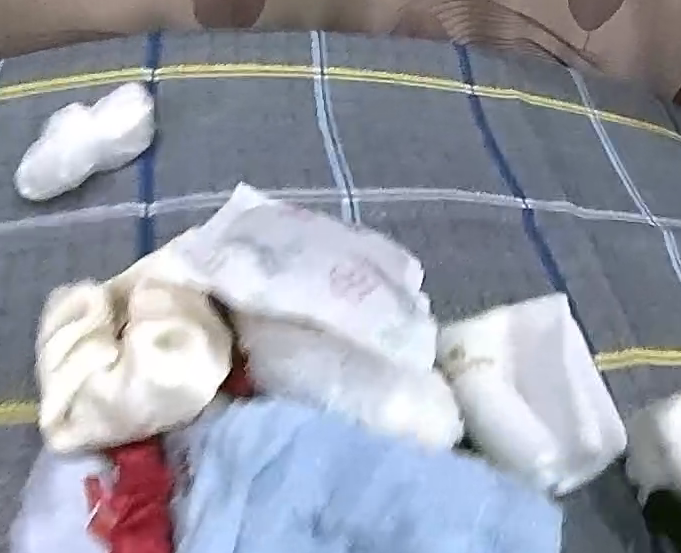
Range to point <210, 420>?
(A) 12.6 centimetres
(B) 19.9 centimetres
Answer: B
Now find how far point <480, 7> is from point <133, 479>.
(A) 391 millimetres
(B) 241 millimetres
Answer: A
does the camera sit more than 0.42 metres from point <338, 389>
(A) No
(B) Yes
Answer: A
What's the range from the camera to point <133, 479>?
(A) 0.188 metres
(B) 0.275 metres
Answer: A
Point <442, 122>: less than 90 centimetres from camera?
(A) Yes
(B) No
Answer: A
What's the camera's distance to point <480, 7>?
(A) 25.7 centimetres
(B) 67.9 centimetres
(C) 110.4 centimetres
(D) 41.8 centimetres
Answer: D
